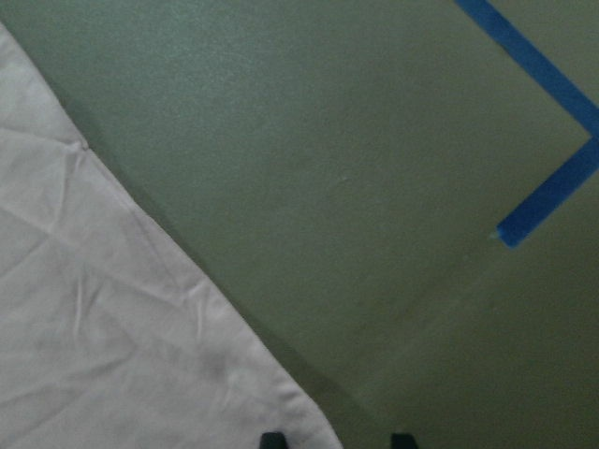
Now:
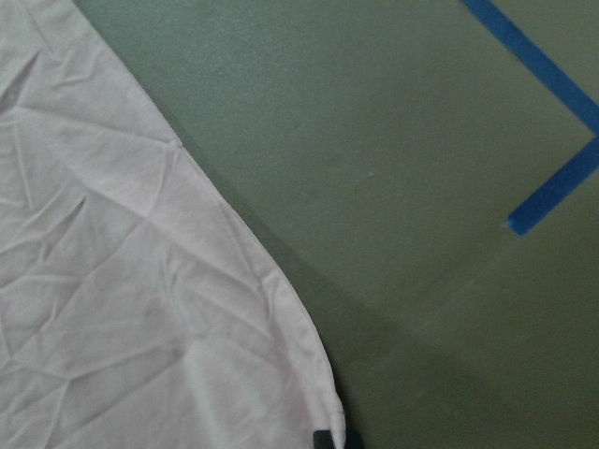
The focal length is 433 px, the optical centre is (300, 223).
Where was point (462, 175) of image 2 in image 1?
[446, 179]
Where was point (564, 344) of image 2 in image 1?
[562, 370]
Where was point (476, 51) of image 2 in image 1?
[460, 43]
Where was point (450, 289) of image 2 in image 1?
[433, 308]
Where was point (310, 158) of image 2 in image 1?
[276, 160]
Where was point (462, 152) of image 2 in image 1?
[446, 154]
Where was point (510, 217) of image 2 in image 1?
[499, 227]
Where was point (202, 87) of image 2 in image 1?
[155, 80]
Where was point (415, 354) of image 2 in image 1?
[394, 384]
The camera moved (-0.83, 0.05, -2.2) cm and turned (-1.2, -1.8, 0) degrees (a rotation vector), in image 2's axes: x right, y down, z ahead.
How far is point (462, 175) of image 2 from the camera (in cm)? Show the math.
Same point in image 1: (446, 179)
Lens distortion: small
Corrected for the turn = (446, 179) rotated by (1.2, 1.8, 0) degrees = (462, 169)
Disparity in y = 169 - 175 = -6 px, too small to triangulate
Depth ~ 18.5 cm
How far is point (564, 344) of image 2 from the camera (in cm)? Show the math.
Same point in image 1: (562, 370)
Lens distortion: small
Corrected for the turn = (562, 370) rotated by (1.2, 1.8, 0) degrees = (579, 363)
Disparity in y = 363 - 344 = 19 px
Pixels from centre = 363 - 223 = 140 px
Depth = (focal length * move down - pixels from centre * move ahead) / disparity = (433 * 0.05 - 140 * (-2.2)) / 19 = (21.65 - (-308)) / 19 = 329.65 / 19 = 17.3 cm
